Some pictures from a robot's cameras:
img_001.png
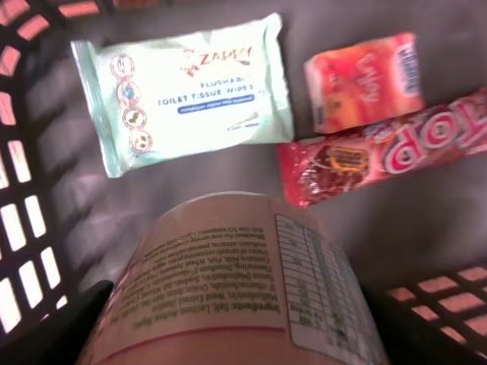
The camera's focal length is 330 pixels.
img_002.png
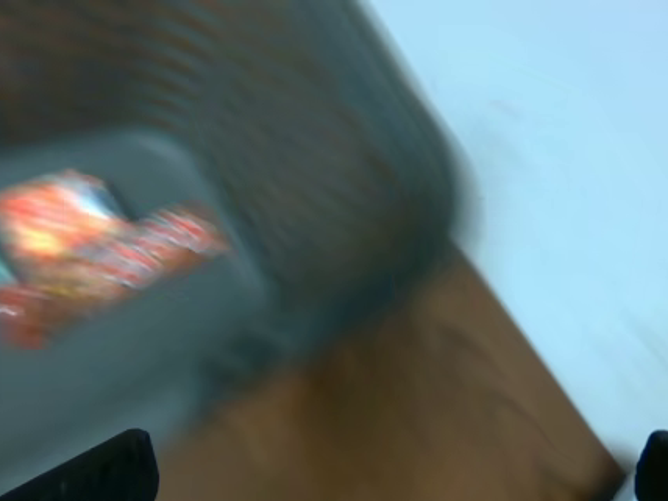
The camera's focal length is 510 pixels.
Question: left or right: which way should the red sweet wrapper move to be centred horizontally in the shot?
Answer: right

